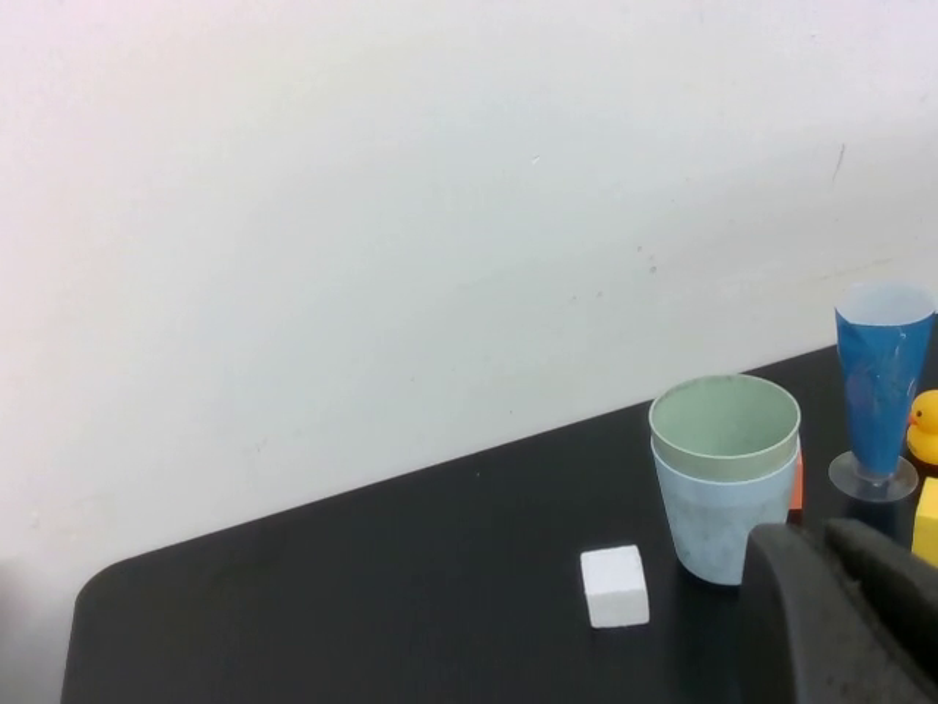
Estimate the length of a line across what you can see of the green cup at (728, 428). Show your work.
True size ≈ 7.8 cm
Opposite edges: (651, 428), (798, 428)
Size in the image = 798 - 651 = 147 px
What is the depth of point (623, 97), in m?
0.591
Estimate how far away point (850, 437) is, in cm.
57.6
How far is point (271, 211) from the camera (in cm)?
55.8
